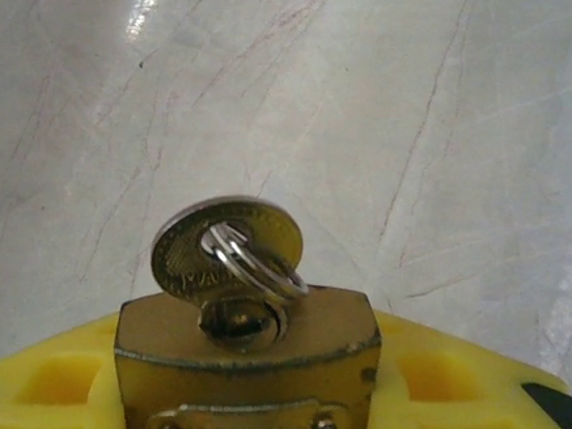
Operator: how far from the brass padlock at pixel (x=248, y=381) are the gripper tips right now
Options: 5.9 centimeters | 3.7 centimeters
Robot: 3.7 centimeters
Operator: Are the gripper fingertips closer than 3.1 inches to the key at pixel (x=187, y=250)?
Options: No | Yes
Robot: Yes
